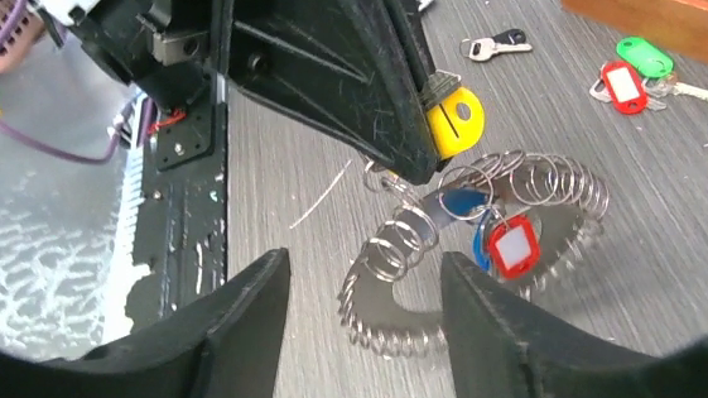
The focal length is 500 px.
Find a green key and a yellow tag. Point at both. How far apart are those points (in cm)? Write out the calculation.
Green key: at (651, 62), depth: about 36.7 cm
Yellow tag: at (456, 119), depth: about 15.3 cm
Difference across the image: about 19.9 cm
Depth difference = 36.7 - 15.3 = 21.4 cm
Distance = sqrt(difference across the image^2 + depth difference^2) = sqrt(19.9^2 + 21.4^2) = 29.2 cm
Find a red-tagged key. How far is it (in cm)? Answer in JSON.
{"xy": [514, 250], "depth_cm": 21.8}
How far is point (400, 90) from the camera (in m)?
0.150
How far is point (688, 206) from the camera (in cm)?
31.6
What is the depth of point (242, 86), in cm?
17.2
